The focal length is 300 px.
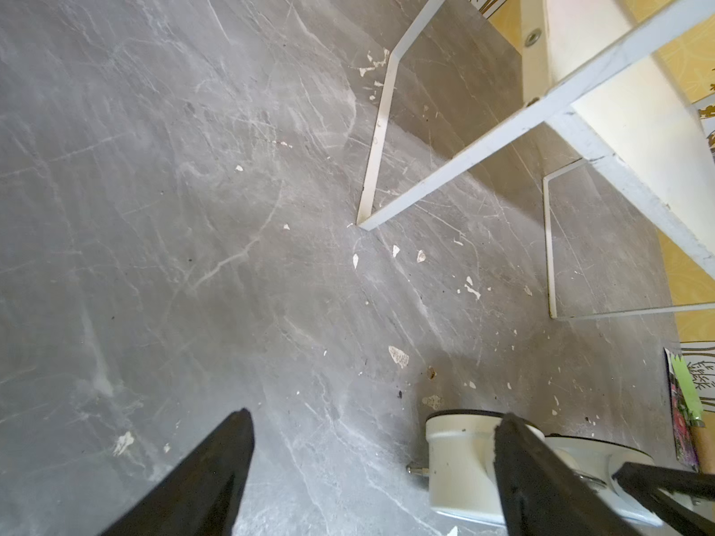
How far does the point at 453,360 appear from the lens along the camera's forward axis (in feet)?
0.898

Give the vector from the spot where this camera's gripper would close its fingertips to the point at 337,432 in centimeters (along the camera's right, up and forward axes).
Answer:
(-1.7, -5.7, 11.2)

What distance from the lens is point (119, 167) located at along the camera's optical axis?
0.178 meters

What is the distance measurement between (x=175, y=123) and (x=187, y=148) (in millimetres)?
16

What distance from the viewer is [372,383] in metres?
0.229

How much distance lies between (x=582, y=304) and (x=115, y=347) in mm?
510

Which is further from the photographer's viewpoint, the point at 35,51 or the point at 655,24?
the point at 35,51

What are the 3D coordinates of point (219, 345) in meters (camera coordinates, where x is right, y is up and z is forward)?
(-0.083, -0.043, 0.185)

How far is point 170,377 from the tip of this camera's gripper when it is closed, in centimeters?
12.9

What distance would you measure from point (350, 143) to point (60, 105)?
18.8 centimetres

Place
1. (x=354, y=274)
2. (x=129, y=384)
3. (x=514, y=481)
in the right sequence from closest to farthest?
(x=514, y=481)
(x=129, y=384)
(x=354, y=274)

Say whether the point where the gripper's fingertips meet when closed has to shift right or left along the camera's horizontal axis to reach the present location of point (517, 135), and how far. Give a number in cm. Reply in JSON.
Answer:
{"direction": "right", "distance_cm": 7.1}

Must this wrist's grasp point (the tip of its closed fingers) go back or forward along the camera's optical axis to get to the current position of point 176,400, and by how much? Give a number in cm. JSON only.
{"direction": "forward", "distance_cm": 7.3}

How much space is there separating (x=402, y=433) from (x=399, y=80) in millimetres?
323

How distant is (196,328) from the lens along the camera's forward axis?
181 millimetres

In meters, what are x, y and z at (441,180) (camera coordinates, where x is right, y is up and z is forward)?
(0.050, 0.049, 0.174)

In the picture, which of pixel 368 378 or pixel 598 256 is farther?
pixel 598 256

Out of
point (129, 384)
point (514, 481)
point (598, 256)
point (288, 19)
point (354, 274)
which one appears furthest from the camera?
point (598, 256)

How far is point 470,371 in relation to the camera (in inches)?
11.04

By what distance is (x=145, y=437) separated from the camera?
0.160 meters

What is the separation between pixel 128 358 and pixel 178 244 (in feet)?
0.207

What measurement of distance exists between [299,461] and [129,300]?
0.133m

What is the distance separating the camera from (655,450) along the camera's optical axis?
0.427 m

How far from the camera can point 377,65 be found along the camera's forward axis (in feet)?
1.010

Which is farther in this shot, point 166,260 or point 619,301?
point 619,301

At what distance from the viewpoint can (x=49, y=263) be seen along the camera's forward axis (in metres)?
0.156

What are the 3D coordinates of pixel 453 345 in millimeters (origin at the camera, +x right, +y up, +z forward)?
(90, -67, 278)
